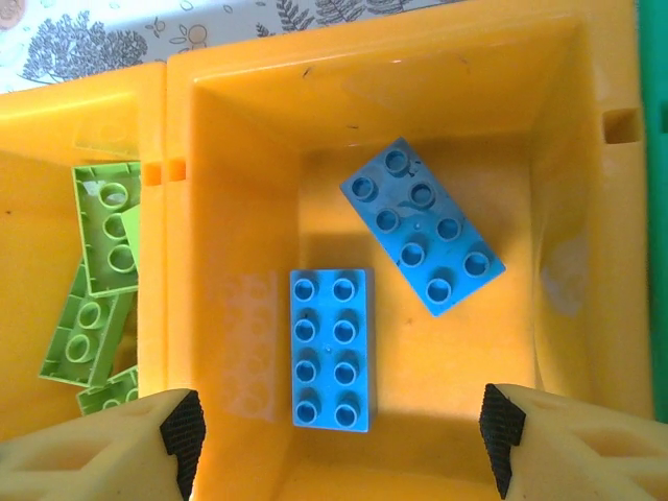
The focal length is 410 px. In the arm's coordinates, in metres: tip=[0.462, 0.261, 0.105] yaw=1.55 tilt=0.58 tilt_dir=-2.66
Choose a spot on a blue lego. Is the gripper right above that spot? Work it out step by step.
Blue lego: at (444, 258)
Where the gripper would land: (400, 345)
Offset right in the image: about 0.020 m
Offset up in the image: about 0.035 m
Image right, in the arm's axes = (cos(yaw), sin(yaw)) = (cos(1.55), sin(1.55)) = (0.021, 1.000)
Image up, in the arm's axes = (-sin(yaw), cos(yaw)) = (-1.000, 0.021)
Move = offset right * image right + offset up * image up = 0.020 * (0.021, 1.000) + 0.035 * (-1.000, 0.021) = (-0.035, 0.021) m
Target = tip + move = (0.462, 0.261) + (-0.035, 0.021) = (0.427, 0.282) m
Distance to move = sqrt((-0.035)^2 + 0.021^2) = 0.041 m
Lined up (within 0.02 m)? 0.041 >= 0.02, so no
